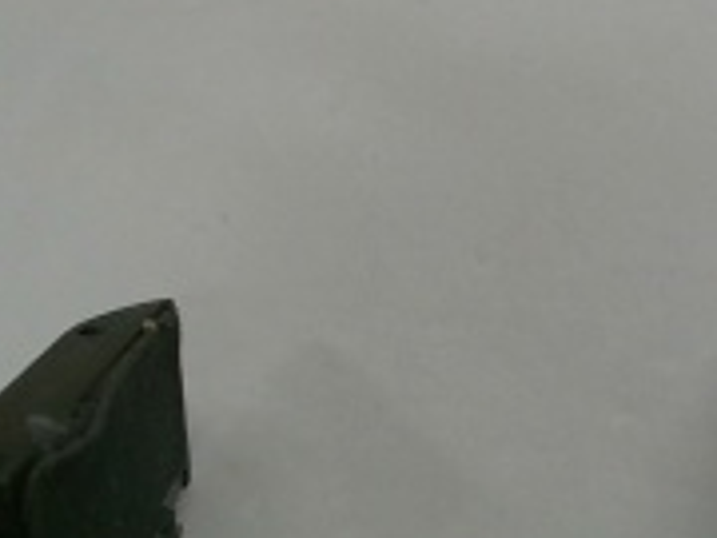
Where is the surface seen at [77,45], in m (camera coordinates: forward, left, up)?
(0.147, 0.045, 0.036)

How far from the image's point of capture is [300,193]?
0.420ft

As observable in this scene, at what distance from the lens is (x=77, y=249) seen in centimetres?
12.6

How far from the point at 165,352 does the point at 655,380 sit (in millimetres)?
61

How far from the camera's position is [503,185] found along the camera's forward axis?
12.6 centimetres

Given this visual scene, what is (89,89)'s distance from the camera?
142 millimetres

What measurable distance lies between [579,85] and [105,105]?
74mm

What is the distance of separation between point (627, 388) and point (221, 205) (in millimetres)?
63

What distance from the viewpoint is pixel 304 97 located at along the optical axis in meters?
0.137

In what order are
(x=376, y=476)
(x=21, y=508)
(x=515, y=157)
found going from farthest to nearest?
(x=515, y=157), (x=376, y=476), (x=21, y=508)

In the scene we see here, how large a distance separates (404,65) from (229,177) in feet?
0.110

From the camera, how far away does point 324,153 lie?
0.131 metres

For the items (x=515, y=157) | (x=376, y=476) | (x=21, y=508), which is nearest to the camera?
(x=21, y=508)

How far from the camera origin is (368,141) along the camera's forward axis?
0.432ft

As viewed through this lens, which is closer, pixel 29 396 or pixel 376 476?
pixel 29 396

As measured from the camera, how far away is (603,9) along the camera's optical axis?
14.2cm

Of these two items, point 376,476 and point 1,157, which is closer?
point 376,476

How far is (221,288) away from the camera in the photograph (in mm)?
121

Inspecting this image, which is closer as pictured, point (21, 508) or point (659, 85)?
point (21, 508)

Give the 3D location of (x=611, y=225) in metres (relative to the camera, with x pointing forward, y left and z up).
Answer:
(0.120, -0.036, 0.006)

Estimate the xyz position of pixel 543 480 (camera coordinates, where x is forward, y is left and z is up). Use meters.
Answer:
(0.103, -0.023, -0.026)

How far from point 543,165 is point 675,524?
0.054 m

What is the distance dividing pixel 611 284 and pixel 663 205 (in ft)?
0.051
